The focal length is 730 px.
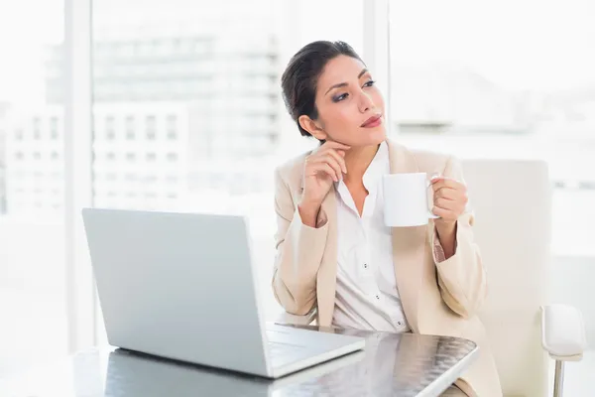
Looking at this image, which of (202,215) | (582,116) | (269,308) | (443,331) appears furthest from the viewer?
(269,308)

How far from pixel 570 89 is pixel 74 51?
1986mm

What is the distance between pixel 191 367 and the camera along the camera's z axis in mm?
1085

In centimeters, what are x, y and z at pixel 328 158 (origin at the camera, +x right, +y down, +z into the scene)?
(7, -9, 165)

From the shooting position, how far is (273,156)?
2.93 meters

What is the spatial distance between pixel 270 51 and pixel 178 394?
2.11 metres

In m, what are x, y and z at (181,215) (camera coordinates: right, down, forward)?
(-0.16, 0.02, 1.00)

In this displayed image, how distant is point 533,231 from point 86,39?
217 cm

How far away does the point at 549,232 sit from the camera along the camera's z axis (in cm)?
176

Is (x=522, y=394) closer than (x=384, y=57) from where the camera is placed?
Yes

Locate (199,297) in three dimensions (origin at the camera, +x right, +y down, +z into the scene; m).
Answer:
(-0.14, 0.14, 1.01)

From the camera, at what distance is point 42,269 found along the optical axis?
3.46 metres

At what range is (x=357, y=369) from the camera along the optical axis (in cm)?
105

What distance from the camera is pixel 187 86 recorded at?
3143 mm

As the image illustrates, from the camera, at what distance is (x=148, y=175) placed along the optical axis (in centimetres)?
330

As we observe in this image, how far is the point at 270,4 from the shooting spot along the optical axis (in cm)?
288

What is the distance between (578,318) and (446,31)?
127 cm

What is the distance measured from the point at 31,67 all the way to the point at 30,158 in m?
0.42

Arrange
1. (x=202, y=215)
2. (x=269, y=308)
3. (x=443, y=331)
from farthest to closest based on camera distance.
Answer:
(x=269, y=308) → (x=443, y=331) → (x=202, y=215)

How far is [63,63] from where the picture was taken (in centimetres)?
311

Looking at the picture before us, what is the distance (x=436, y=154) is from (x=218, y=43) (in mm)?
1582

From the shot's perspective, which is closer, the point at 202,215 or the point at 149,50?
the point at 202,215

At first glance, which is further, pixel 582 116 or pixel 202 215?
pixel 582 116
